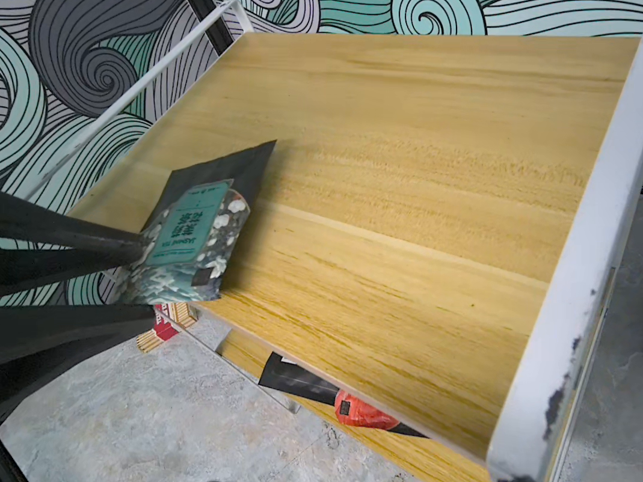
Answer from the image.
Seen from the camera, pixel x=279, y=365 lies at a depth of 34.2 centimeters.
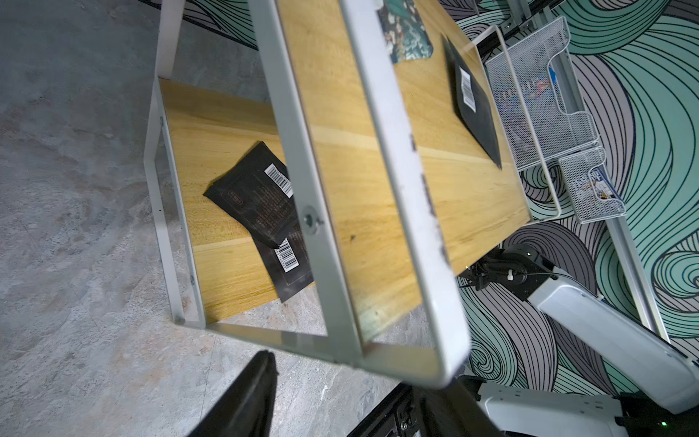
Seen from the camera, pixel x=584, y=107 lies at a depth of 54.7 centimeters.
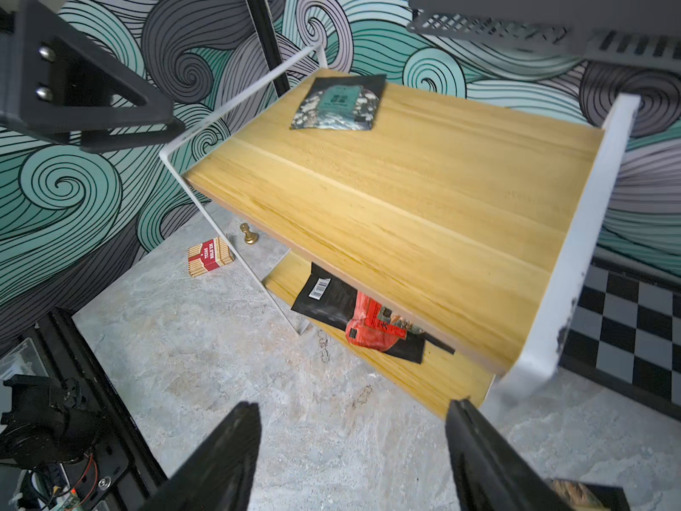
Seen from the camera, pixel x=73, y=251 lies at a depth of 61.3 centimeters.
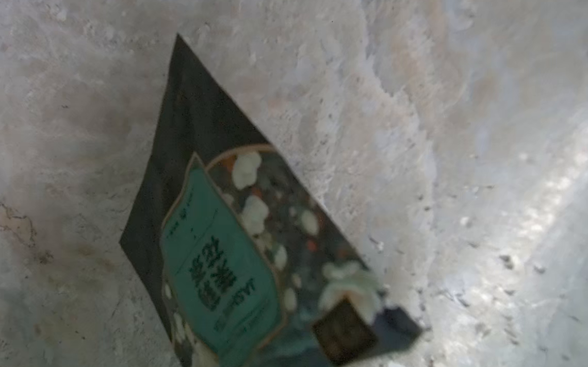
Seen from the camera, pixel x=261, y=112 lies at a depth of 12.2 centimeters.
